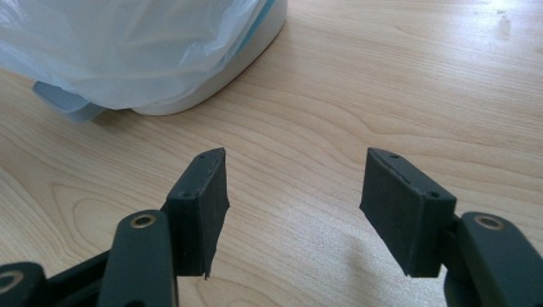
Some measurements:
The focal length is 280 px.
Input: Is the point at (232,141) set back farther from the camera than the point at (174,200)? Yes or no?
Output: Yes.
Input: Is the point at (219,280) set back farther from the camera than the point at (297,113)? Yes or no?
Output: No.
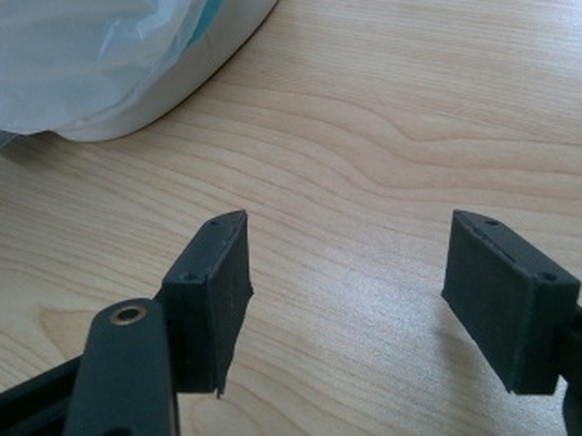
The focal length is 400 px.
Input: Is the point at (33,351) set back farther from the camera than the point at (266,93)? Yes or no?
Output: No.
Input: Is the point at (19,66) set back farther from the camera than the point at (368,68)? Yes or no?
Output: No.
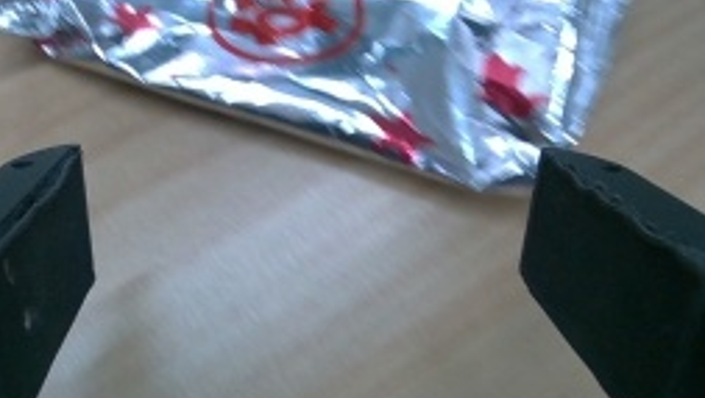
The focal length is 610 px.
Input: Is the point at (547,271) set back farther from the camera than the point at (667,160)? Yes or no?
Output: No.
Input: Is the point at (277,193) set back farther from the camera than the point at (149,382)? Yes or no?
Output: Yes.
